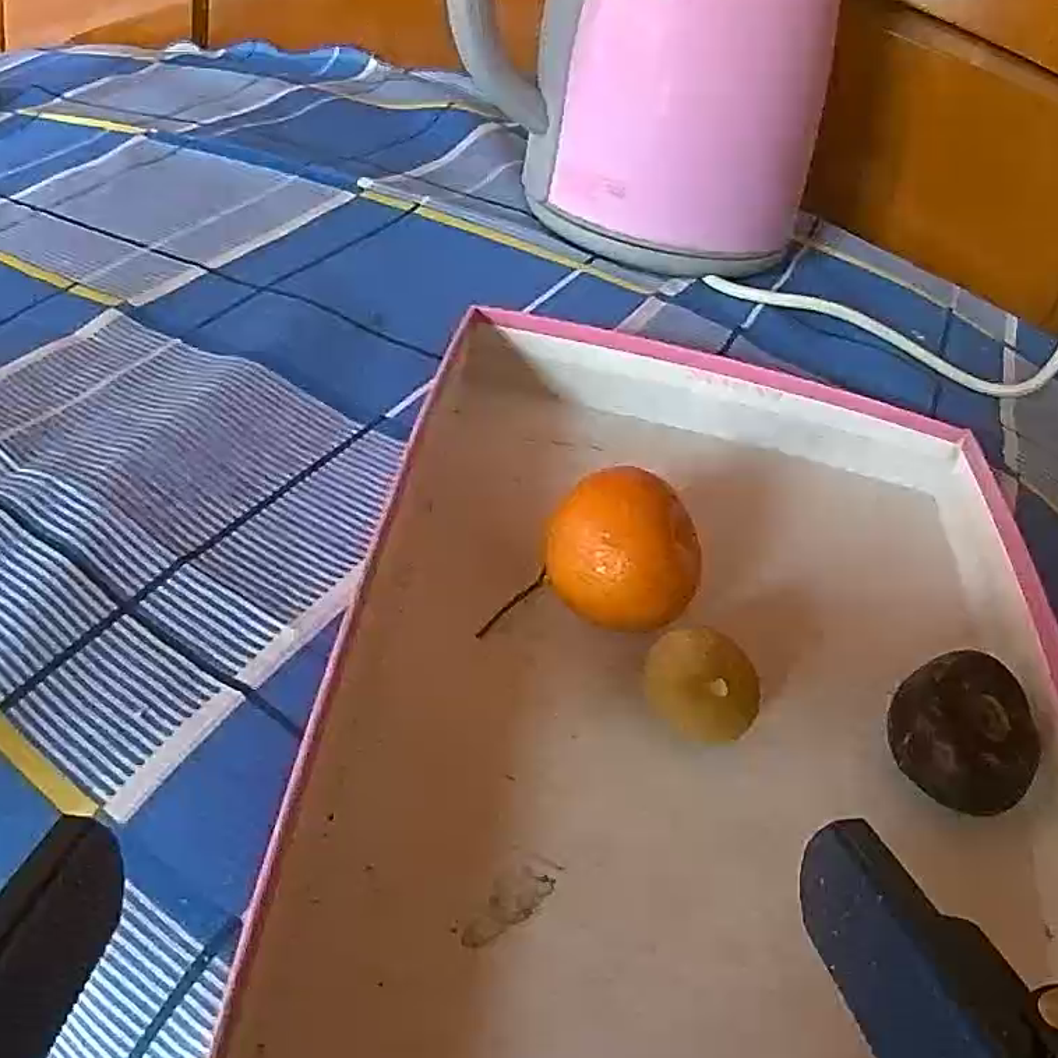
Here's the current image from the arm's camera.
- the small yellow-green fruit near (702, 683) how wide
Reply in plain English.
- I'd say 0.030 m.
